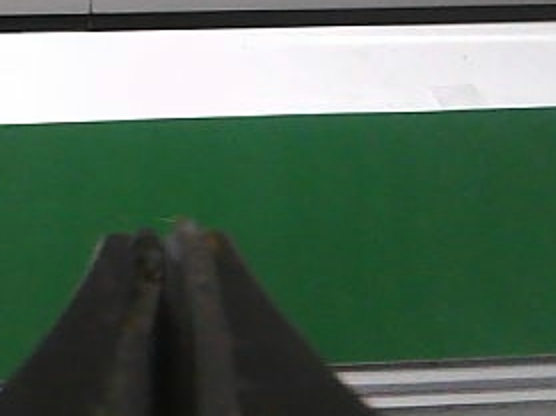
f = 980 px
- Checking: how far is the spot at pixel [395, 123] from my camera right now?
[A] 162 mm
[B] 278 mm
[C] 479 mm
- C
- From where this photo was taken, how far away is the spot at pixel [15, 255]?
[A] 1305 mm
[B] 388 mm
[C] 712 mm
[D] 2393 mm
- B
- Where along the depth axis is the spot at pixel [455, 123], counting from the camera?
[A] 483 mm
[B] 1914 mm
[C] 961 mm
- A
